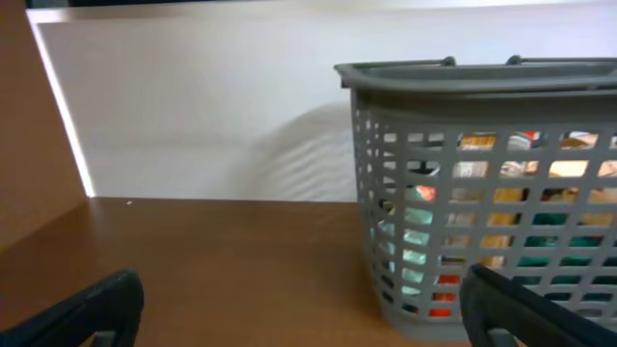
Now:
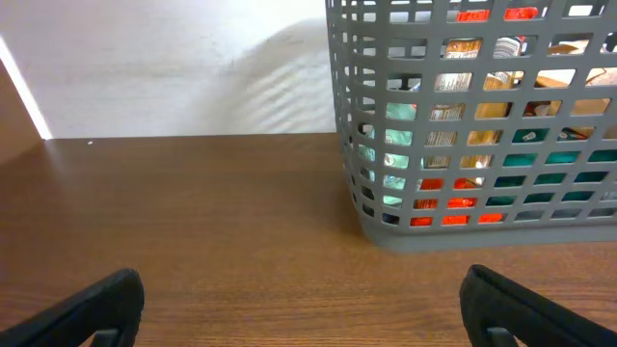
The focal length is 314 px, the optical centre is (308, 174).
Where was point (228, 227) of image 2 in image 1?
[253, 301]
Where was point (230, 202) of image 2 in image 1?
[255, 274]
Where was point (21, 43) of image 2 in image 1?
[85, 116]
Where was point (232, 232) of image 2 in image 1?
[256, 306]
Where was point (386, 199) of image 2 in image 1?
[404, 289]
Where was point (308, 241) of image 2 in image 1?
[329, 321]
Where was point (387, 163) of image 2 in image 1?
[405, 257]
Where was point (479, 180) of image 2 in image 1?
hidden
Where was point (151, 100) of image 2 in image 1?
[188, 166]
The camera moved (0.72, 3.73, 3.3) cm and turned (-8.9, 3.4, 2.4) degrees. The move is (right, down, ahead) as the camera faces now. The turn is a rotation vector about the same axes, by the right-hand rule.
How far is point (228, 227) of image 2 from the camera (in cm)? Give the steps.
Same point in image 1: (253, 301)
Lens distortion: small
Corrected for the turn = (253, 301) rotated by (8.9, -3.4, -2.4) degrees = (241, 251)
Parallax in y = 251 − 227 = 24 px
Pixels from centre = 251 − 174 = 77 px
Depth = (focal length × move down − pixels from centre × move ahead) / parallax = (314 × 3.73 − 77 × 3.3) / 24 = (1171.22 − 254.1) / 24 = 917.12 / 24 = 38.2 cm
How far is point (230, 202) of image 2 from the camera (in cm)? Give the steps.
Same point in image 1: (255, 274)
Lens distortion: small
Corrected for the turn = (255, 274) rotated by (8.9, -3.4, -2.4) degrees = (241, 226)
Parallax in y = 226 − 202 = 24 px
Pixels from centre = 226 − 174 = 52 px
Depth = (focal length × move down − pixels from centre × move ahead) / parallax = (314 × 3.73 − 52 × 3.3) / 24 = (1171.22 − 171.6) / 24 = 999.62 / 24 = 41.7 cm
